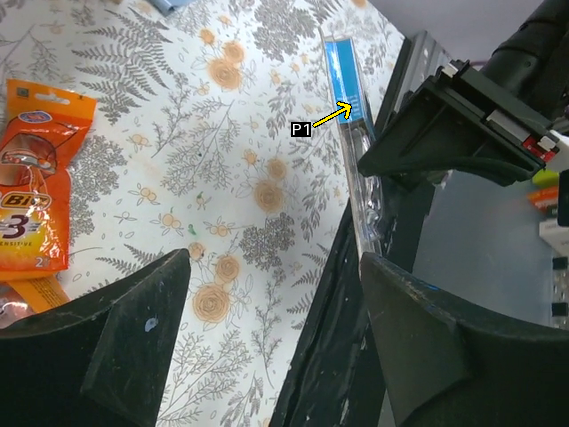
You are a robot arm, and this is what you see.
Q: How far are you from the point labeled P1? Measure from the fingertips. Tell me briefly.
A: About 16.7cm straight-line.
